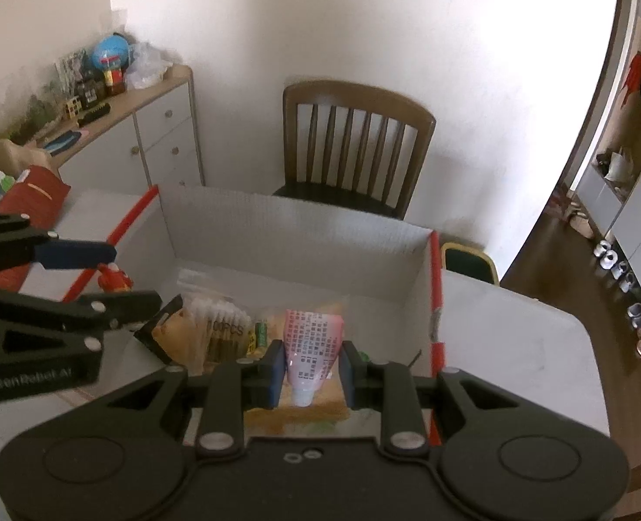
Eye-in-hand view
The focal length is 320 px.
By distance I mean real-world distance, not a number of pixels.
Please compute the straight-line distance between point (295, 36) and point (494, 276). Somewhere around 40.4 inches.
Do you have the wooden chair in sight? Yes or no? Yes
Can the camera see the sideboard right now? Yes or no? Yes
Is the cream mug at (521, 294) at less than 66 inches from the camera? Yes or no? I can't find the cream mug in this picture.
